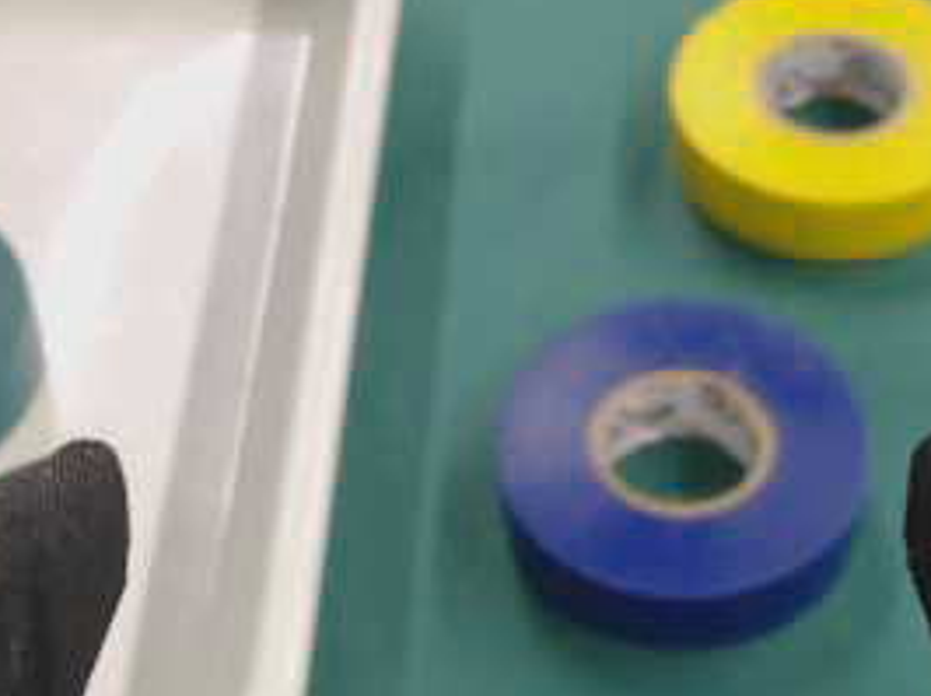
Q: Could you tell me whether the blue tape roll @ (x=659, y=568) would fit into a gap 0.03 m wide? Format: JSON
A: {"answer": false}
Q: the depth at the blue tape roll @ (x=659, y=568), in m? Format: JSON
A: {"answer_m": 0.427}
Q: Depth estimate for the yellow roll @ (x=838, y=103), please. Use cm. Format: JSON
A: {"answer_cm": 52.8}
